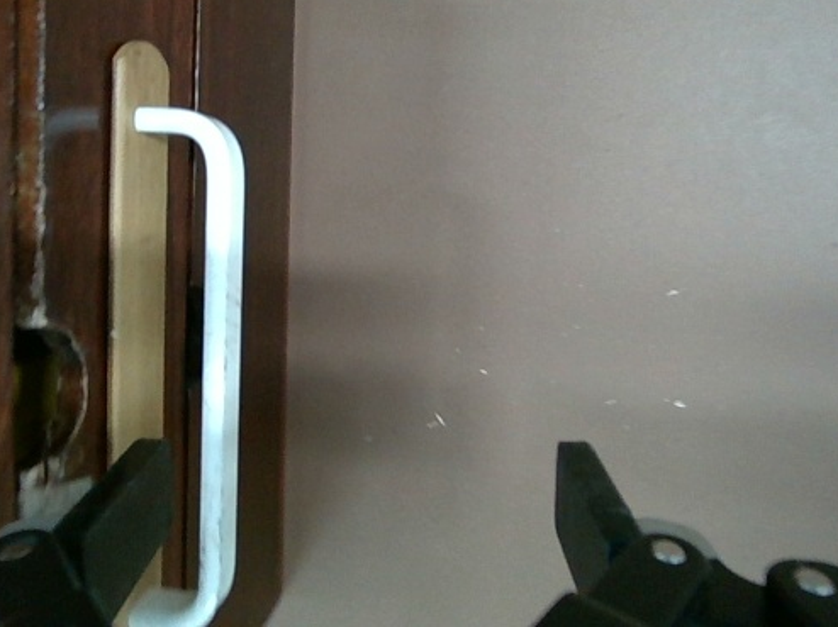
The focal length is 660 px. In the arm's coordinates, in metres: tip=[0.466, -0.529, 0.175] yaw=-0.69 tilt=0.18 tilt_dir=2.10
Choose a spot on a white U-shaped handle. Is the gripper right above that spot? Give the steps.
White U-shaped handle: pixel (170, 600)
Going straight down, the gripper lands at: (444, 338)
Offset right in the picture ≈ -0.070 m
Offset up in the picture ≈ -0.055 m
Picture right, in the arm's axes = (cos(yaw), sin(yaw)) = (cos(-0.69), sin(-0.69)) = (0.771, -0.637)
Picture up, in the arm's axes = (-sin(yaw), cos(yaw)) = (0.637, 0.771)
Move = offset right * picture right + offset up * picture up = -0.070 * (0.771, -0.637) + (-0.055) * (0.637, 0.771) = (-0.089, 0.002) m
Goal = tip + move = (0.466, -0.529) + (-0.089, 0.002) = (0.377, -0.527) m
Distance to move = sqrt((-0.089)^2 + 0.002^2) = 0.089 m
Lined up (within 0.02 m)? 0.089 >= 0.02, so no
